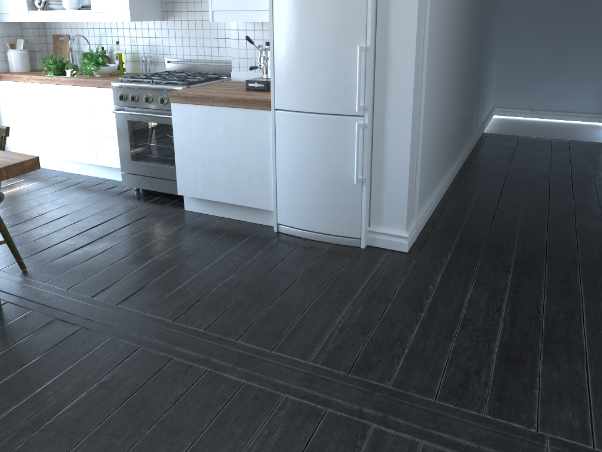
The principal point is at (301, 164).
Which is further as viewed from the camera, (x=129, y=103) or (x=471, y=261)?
(x=129, y=103)

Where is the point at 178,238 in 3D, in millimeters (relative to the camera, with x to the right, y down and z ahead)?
(-786, 477, 3320)

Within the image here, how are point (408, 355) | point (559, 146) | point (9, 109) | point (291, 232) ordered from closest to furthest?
1. point (408, 355)
2. point (291, 232)
3. point (9, 109)
4. point (559, 146)

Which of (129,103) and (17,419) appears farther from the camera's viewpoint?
(129,103)

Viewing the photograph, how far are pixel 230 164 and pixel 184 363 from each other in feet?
5.07

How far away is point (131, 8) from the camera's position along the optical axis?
13.4 ft

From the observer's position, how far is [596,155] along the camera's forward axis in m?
5.19

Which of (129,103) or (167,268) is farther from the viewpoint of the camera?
(129,103)

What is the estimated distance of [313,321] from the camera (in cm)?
242

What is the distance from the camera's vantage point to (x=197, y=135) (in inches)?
138

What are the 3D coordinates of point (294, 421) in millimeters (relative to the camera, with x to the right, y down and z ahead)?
(-22, 902, 1820)

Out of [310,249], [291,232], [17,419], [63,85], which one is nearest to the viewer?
[17,419]

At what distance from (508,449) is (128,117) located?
3295 millimetres

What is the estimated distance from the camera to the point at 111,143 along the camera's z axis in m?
4.33

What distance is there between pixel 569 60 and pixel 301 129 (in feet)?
16.8

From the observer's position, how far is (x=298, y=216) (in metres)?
3.28

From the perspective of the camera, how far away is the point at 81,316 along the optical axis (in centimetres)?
246

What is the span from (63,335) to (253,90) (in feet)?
6.29

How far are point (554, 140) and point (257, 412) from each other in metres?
5.12

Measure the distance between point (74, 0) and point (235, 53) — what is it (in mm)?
1536

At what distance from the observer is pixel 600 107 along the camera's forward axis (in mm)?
6702

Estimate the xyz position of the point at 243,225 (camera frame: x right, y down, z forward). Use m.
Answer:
(-0.39, 0.42, 3.52)

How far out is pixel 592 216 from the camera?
3.64 meters
